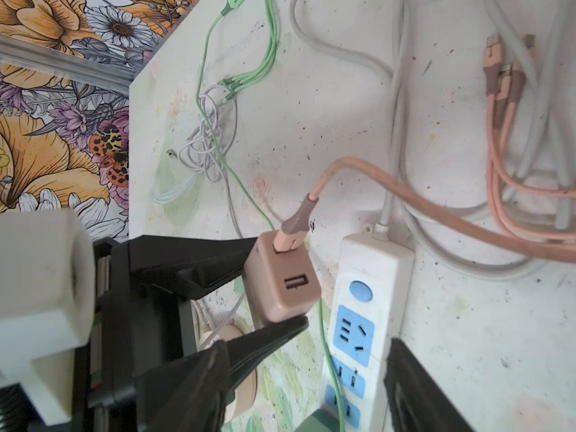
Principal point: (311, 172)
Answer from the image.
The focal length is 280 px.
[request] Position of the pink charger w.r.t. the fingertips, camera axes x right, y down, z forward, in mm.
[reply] -11, -11, 44
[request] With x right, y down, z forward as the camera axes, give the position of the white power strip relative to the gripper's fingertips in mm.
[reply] 46, 24, 121
